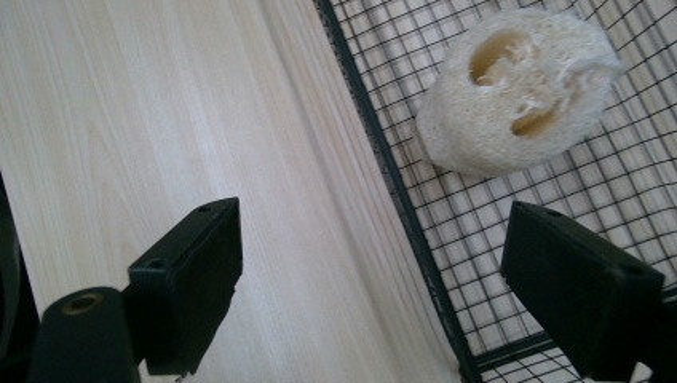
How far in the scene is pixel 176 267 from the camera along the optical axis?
0.06 meters

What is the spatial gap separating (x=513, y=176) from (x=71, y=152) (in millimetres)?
291

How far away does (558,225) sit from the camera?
78mm

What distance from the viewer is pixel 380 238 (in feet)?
0.69

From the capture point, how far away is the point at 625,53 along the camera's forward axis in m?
0.21

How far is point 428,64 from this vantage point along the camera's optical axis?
22.0cm

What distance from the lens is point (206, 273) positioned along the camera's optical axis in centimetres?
7.5

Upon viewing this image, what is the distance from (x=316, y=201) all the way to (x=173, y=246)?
14.8 centimetres

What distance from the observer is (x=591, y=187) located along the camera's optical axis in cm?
20.2

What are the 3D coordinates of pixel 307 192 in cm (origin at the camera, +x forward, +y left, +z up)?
(21.9, 1.9, -0.1)

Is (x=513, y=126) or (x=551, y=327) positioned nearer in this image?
(x=551, y=327)

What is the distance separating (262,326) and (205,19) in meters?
0.21

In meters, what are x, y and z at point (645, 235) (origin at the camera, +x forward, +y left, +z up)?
(0.198, -0.177, -0.025)

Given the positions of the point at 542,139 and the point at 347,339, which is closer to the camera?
the point at 542,139

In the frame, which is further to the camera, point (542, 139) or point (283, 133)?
point (283, 133)

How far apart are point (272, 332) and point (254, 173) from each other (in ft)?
0.33

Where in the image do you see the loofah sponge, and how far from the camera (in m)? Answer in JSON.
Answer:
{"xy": [513, 90], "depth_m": 0.134}

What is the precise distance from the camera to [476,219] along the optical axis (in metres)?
0.21
